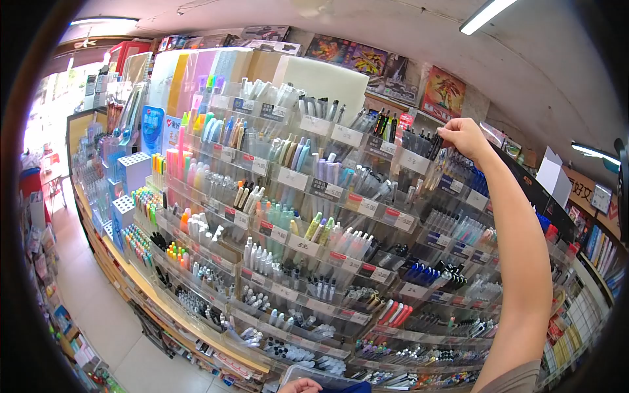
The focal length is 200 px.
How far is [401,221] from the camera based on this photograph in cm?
34.3

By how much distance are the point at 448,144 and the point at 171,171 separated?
0.623 m

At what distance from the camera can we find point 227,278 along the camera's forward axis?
1.330ft

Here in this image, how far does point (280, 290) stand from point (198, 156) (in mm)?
356

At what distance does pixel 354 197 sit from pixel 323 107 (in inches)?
7.10

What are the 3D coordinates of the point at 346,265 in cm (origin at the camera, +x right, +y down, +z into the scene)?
(3.6, 12.3, 34.7)

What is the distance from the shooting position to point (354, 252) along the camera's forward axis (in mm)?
340

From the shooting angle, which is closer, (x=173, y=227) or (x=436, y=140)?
(x=436, y=140)

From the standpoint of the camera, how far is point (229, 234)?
1.316 feet

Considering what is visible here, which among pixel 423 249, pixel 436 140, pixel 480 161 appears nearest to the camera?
pixel 480 161

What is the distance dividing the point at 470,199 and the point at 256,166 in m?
0.437

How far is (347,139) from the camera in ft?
1.164

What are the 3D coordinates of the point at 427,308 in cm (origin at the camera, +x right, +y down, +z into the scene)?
(23.6, 26.2, 37.9)

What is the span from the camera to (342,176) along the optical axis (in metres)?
0.367

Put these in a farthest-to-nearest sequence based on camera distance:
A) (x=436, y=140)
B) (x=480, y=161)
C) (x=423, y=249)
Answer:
(x=423, y=249)
(x=436, y=140)
(x=480, y=161)

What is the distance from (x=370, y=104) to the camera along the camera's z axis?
183.8 cm

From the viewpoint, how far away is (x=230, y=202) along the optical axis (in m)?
0.377

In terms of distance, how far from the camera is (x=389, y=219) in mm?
347

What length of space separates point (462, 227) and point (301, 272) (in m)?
0.342

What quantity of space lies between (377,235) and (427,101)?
5.565 feet

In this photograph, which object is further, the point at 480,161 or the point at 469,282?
the point at 469,282

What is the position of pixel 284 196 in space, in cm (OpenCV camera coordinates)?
(-8.2, -0.1, 38.6)
